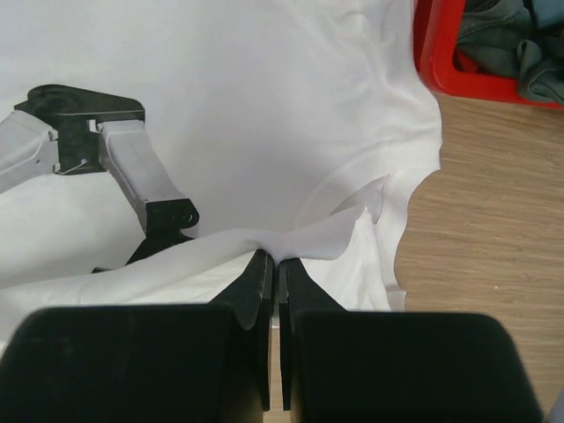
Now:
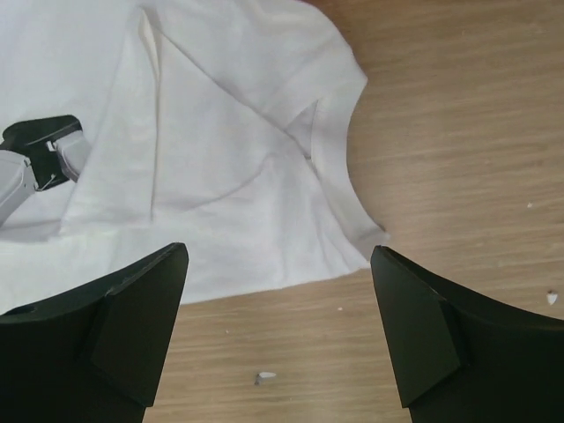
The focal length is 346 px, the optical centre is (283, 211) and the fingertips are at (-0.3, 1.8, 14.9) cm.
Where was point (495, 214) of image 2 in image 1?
[473, 289]
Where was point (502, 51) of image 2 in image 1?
[526, 175]
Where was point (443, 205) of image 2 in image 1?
[444, 276]
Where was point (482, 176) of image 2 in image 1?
[477, 260]
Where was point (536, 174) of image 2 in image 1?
[508, 267]
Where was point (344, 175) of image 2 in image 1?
[396, 242]
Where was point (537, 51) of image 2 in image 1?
[544, 182]
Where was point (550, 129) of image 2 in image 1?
[528, 238]
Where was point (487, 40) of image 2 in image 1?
[521, 164]
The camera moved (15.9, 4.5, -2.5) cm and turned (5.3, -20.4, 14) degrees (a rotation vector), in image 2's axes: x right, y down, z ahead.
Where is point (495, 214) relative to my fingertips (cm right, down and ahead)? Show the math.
Same point in image 1: (473, 289)
Lens distortion: small
Corrected for the turn = (473, 289) rotated by (-5.3, 20.4, -14) degrees = (717, 271)
Disparity in x = 717 - 495 = 222 px
Pixels from centre = 717 - 283 = 434 px
Depth = (focal length * move right - pixels from centre * move ahead) / disparity = (346 * 15.9 - 434 * (-2.5)) / 222 = (5501.4 - (-1085)) / 222 = 6586.4 / 222 = 29.7 cm
Right of the camera ~ 18.5 cm
Down from the camera ~ 0.3 cm
Offset = (right, down, depth) - fingertips = (18.5, 0.3, 29.7) - (-0.3, 1.8, 14.9) = (18.8, -1.5, 14.8) cm
Between the fingers? no
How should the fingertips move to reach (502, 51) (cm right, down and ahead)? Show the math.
Same point in image 1: (526, 175)
Lens distortion: small
Corrected for the turn = (526, 175) rotated by (-5.3, 20.4, -14) degrees = (754, 99)
Disparity in x = 754 - 502 = 252 px
Pixels from centre = 754 - 283 = 471 px
Depth = (focal length * move right - pixels from centre * move ahead) / disparity = (346 * 15.9 - 471 * (-2.5)) / 252 = (5501.4 - (-1177.5)) / 252 = 6678.9 / 252 = 26.5 cm
Right of the camera ~ 17.0 cm
Down from the camera ~ -12.4 cm
Offset = (right, down, depth) - fingertips = (17.0, -12.4, 26.5) - (-0.3, 1.8, 14.9) = (17.3, -14.2, 11.6) cm
Between the fingers? no
